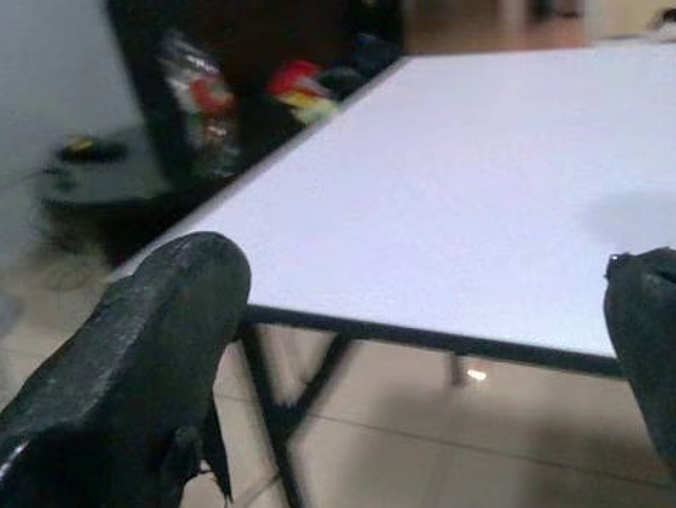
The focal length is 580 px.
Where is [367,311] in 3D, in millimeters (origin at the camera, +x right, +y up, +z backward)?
(20, -39, -398)

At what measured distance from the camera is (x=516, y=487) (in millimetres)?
890

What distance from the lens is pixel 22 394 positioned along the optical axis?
0.208 ft

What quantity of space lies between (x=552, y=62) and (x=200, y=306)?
0.861 metres

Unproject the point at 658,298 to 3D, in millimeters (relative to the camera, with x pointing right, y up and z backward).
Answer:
(46, -6, -80)

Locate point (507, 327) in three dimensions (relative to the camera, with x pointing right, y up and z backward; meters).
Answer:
(0.104, -0.045, -0.354)

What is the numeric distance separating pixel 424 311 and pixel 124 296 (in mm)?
323

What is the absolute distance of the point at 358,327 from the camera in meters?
0.392

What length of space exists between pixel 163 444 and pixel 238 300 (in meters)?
0.033

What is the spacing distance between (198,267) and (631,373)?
0.227ft

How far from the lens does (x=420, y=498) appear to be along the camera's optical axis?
0.923 meters

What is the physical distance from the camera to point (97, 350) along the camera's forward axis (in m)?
0.067

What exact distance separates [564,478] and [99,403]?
955mm

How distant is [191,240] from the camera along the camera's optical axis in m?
0.094

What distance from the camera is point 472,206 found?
49.1 cm

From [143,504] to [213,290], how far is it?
0.031 metres

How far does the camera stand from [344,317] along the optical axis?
39.7 centimetres

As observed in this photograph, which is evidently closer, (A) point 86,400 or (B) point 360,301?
(A) point 86,400

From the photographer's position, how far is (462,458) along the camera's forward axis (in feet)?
3.144
